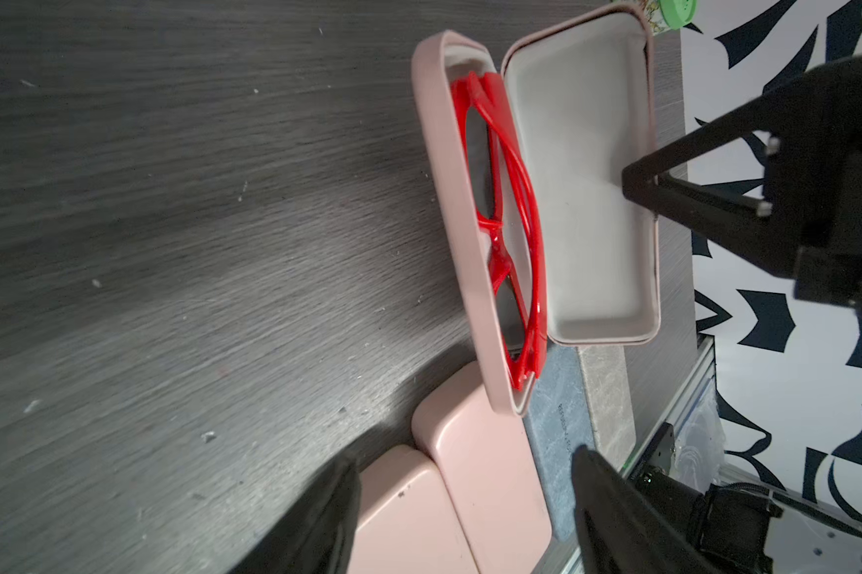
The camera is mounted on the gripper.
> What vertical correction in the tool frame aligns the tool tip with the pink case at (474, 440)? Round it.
3 inches down
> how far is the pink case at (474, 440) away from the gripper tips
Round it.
5 inches
